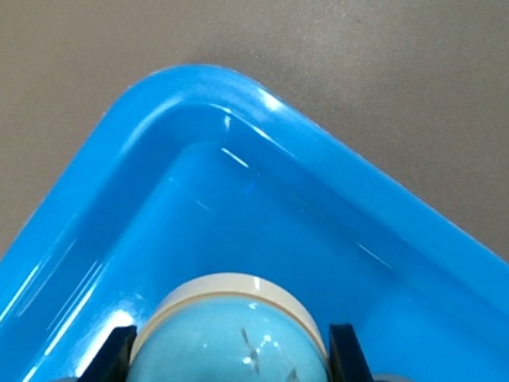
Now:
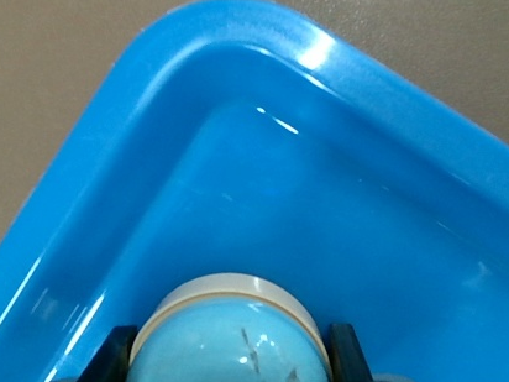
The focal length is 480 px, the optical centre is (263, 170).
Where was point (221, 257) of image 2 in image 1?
[186, 269]
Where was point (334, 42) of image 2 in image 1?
[280, 105]
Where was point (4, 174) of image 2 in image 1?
[5, 192]
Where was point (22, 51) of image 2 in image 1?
[26, 88]
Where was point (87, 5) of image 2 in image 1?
[82, 53]
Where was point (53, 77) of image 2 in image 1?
[51, 112]
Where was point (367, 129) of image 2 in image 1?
[305, 174]
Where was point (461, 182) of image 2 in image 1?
[374, 219]
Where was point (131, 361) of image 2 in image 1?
on the gripper
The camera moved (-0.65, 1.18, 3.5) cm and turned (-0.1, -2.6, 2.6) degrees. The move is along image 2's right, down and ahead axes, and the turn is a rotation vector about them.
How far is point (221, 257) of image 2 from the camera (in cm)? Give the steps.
In image 1: (186, 269)
Lens distortion: small
Without the rotation = (186, 269) rotated by (0.1, 2.6, -2.6) degrees = (213, 270)
Disparity in y = 270 − 257 = 13 px
Pixels from centre = 270 − 170 = 100 px
Depth = (focal length × move down − pixels from centre × move ahead) ÷ disparity = (480 × 1.18 − 100 × 3.5) ÷ 13 = (566.4 − 350) ÷ 13 = 216.4 ÷ 13 = 16.6 cm
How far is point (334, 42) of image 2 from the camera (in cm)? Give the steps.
In image 1: (280, 105)
Lens distortion: small
Without the rotation = (280, 105) rotated by (0.1, 2.6, -2.6) degrees = (299, 103)
Disparity in y = 103 − 42 = 61 px
Pixels from centre = 103 − 170 = -67 px
Depth = (focal length × move down − pixels from centre × move ahead) ÷ disparity = (480 × 1.18 − (-67) × 3.5) ÷ 61 = (566.4 − (-234.5)) ÷ 61 = 800.9 ÷ 61 = 13.1 cm
